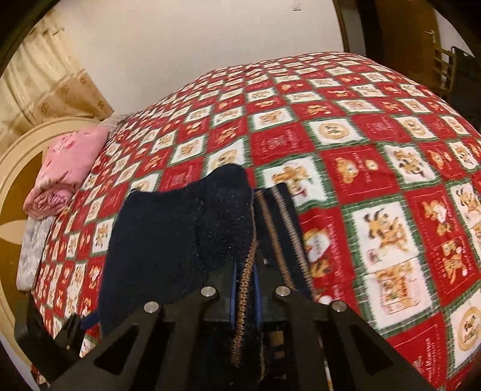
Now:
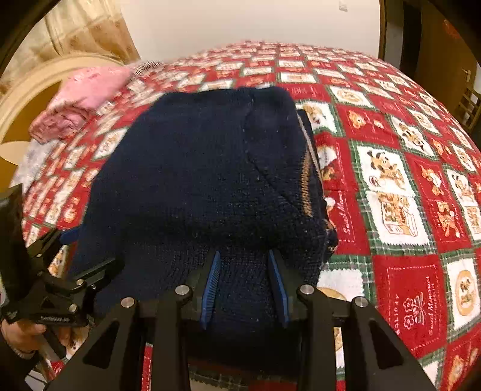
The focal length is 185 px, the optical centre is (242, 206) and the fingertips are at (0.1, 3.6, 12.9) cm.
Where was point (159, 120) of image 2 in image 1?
[132, 230]
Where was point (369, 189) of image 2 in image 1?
[367, 272]
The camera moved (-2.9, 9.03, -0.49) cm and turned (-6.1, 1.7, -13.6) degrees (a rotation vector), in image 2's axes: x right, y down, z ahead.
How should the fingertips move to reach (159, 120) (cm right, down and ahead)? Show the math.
In image 1: (132, 230)
Lens distortion: too large to triangulate
Depth ≈ 18.6 cm
Right of the camera ≈ -9.9 cm
Down from the camera ≈ -10.2 cm
From the fingertips = (right, down, depth) − fingertips = (-9.9, -10.2, 18.6) − (0.1, 3.6, 12.9) = (-10.0, -13.8, 5.7) cm
If I closed now, would that point be between the fingertips? no
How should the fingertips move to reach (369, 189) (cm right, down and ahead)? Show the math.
In image 1: (367, 272)
Lens distortion: too large to triangulate
Depth ≈ 15.5 cm
Right of the camera ≈ 12.8 cm
Down from the camera ≈ -1.8 cm
From the fingertips = (right, down, depth) − fingertips = (12.8, -1.8, 15.5) − (0.1, 3.6, 12.9) = (12.7, -5.4, 2.6) cm
If I closed now, would that point be between the fingertips? no
